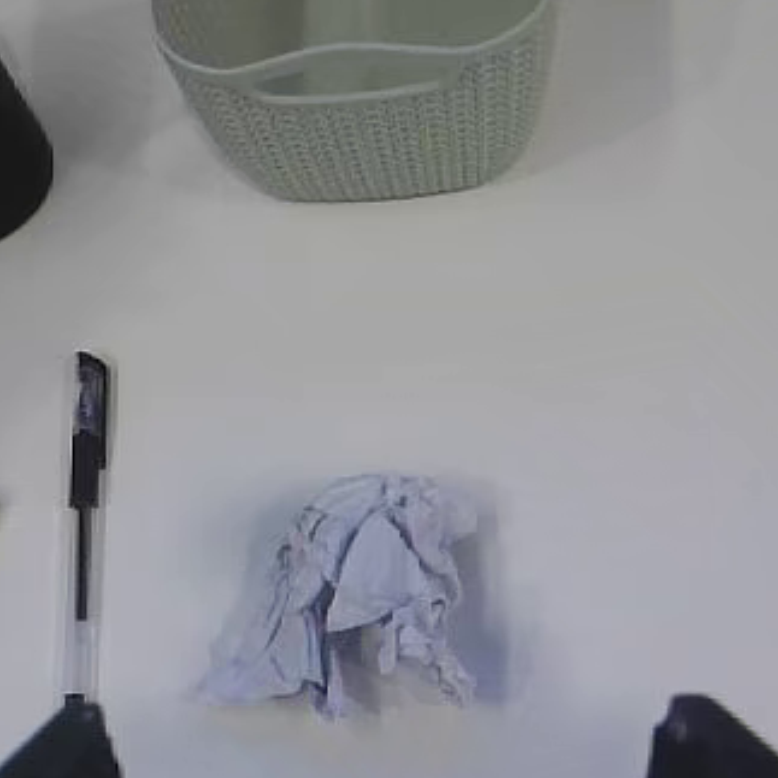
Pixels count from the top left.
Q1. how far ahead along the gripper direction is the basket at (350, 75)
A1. 0.337 m

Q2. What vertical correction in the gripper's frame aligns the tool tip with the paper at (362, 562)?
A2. Down: 0.110 m

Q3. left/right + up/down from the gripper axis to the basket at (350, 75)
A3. Left: 0.002 m, up: 0.033 m

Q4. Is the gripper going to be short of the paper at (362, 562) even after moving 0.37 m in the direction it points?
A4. No

